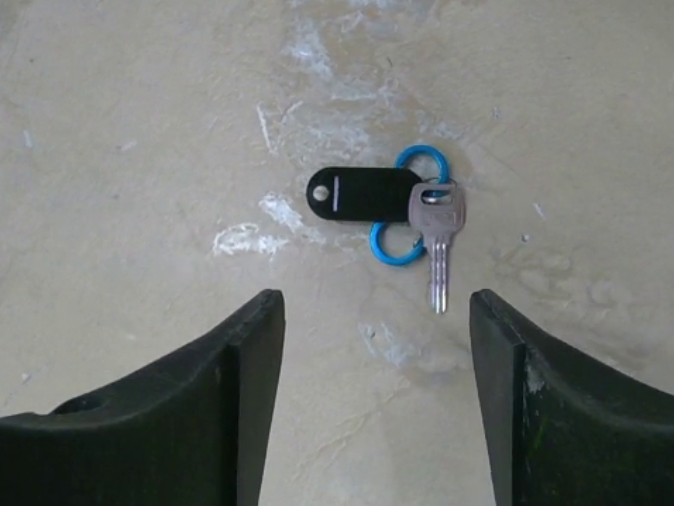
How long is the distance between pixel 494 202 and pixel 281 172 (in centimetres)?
9.2

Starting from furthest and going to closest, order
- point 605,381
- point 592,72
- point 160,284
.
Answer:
1. point 160,284
2. point 592,72
3. point 605,381

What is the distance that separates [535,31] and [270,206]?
13.6 centimetres

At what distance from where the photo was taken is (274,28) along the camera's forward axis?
0.25 meters

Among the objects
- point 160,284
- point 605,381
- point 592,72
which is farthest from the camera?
point 160,284

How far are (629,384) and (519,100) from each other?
0.558ft

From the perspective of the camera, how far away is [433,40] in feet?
0.77

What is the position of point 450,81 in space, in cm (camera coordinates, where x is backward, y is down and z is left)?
(-23.2, -7.4, -4.9)

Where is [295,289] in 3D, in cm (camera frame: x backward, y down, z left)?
(-23.9, 1.5, 1.7)

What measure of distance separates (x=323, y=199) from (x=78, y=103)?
0.425ft

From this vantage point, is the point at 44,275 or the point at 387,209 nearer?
the point at 387,209

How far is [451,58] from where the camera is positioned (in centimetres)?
23.3

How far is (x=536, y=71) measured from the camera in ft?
0.74

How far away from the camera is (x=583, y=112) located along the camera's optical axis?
0.22 meters

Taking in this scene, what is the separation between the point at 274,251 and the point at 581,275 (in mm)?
128

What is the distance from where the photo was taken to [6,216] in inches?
10.53

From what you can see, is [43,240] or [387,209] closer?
[387,209]

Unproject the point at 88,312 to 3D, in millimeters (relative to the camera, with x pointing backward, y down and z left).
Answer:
(-256, 26, 111)

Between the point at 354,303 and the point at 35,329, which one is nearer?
the point at 354,303

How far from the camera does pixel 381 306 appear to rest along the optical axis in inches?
9.12

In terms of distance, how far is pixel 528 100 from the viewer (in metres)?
0.23

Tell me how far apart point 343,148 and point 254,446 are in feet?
0.49

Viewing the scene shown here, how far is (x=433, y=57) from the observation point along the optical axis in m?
0.23
